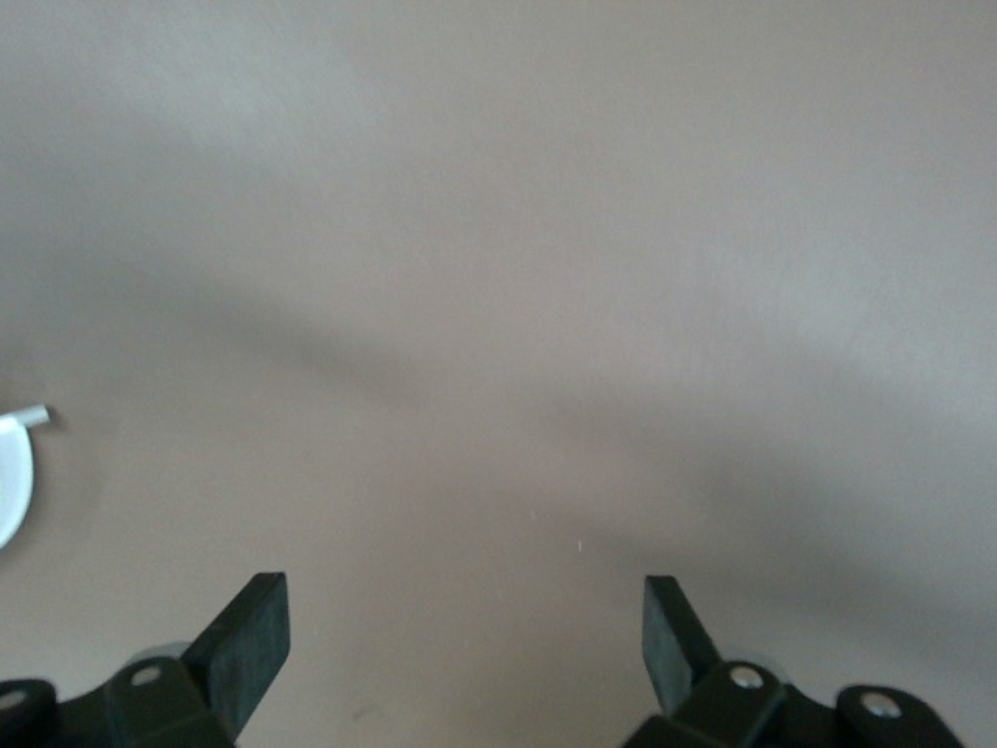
<question>Robot: what's my move to the white curved clip seen at (16, 444) in my own frame, on all axes, in millimetres?</question>
<answer>left by 269 millimetres; up by 10 millimetres; forward by 180 millimetres</answer>
